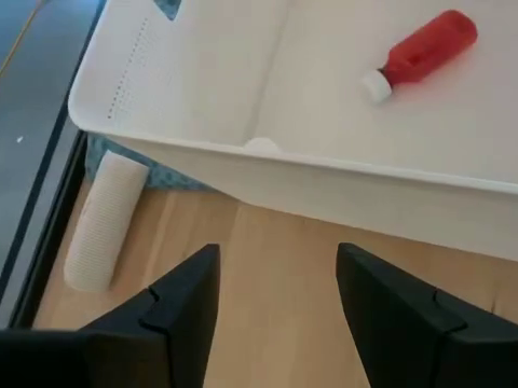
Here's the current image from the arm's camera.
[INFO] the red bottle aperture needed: 0.039 m
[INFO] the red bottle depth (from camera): 0.322 m
